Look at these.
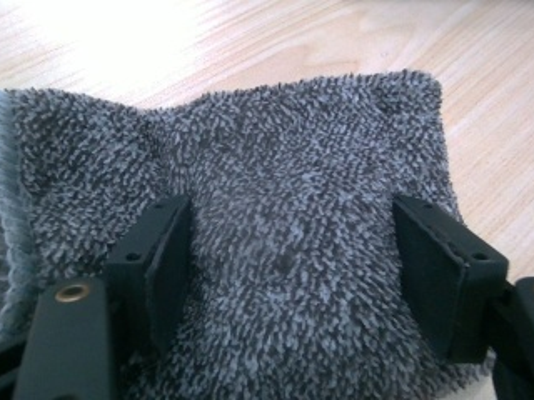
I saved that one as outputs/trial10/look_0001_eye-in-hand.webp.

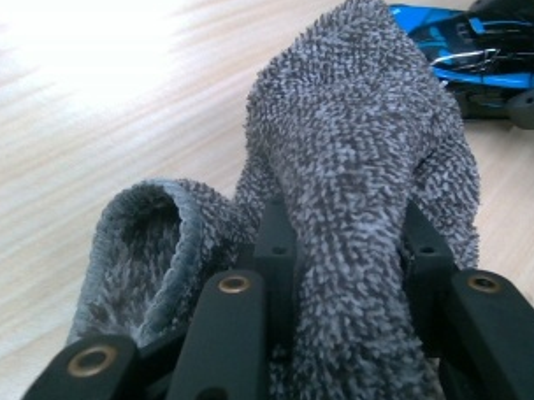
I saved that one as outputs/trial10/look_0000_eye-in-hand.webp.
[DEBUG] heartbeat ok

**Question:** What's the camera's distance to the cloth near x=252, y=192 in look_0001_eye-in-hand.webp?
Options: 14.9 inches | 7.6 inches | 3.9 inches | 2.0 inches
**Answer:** 3.9 inches

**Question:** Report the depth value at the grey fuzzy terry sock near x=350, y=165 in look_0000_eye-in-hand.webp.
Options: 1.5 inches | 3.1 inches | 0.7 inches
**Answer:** 3.1 inches

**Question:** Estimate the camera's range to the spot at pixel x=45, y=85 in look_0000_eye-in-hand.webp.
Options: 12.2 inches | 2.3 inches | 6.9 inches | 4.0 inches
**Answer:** 6.9 inches

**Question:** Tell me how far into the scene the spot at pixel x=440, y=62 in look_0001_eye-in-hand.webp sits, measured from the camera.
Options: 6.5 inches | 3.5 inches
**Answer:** 6.5 inches

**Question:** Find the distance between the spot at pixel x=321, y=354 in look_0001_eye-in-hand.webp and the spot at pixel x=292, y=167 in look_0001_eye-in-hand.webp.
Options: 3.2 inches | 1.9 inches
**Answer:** 1.9 inches

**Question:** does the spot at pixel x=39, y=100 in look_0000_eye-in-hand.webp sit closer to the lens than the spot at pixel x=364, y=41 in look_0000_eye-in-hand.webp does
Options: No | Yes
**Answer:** No

